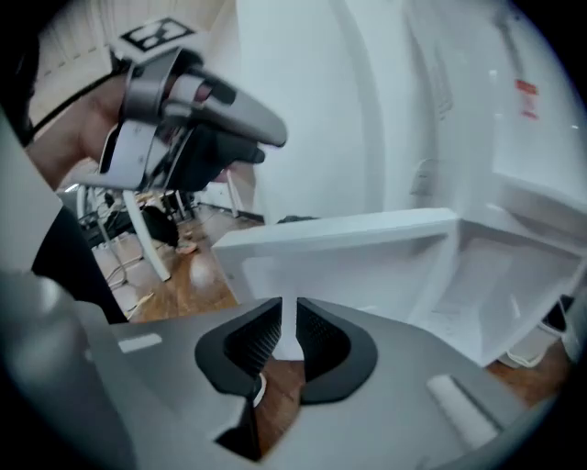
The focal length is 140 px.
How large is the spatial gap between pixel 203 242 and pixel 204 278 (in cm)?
59.0

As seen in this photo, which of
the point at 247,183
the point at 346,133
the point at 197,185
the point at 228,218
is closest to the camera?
the point at 197,185

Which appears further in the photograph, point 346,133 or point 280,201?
point 280,201

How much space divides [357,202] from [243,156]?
32.0 centimetres

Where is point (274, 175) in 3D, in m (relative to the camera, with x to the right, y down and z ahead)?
(-0.088, -0.251, 0.593)

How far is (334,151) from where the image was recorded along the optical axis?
0.351m

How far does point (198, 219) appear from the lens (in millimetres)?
2011

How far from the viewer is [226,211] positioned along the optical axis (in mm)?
2132

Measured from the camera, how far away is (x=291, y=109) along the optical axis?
39.0cm

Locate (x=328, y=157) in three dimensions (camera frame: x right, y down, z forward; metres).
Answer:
(0.101, -0.218, 0.372)

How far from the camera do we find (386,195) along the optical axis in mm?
494

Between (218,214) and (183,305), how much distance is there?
183.0 centimetres

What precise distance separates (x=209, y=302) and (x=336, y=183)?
696 mm

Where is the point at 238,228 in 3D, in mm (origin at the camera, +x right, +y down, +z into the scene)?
(-563, -35, 1347)

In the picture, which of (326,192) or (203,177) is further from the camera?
(326,192)

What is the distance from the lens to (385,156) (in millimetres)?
423

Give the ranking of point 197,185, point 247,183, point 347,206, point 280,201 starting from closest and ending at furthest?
1. point 197,185
2. point 347,206
3. point 280,201
4. point 247,183

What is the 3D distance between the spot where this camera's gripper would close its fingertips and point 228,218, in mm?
1900

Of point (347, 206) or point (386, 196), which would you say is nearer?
point (347, 206)

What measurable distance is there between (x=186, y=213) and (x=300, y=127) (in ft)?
10.570

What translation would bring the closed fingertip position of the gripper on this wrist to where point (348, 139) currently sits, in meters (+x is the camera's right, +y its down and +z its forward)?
(0.148, -0.292, 0.199)

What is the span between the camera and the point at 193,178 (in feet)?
0.386

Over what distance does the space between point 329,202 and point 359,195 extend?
0.345 ft

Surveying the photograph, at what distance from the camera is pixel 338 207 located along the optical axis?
414mm

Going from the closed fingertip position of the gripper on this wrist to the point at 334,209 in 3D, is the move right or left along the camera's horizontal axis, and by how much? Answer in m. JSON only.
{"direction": "right", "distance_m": 0.134}

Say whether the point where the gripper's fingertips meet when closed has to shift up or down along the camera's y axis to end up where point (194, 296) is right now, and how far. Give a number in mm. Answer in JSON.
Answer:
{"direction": "down", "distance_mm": 265}

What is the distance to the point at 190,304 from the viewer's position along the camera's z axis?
1.673 feet
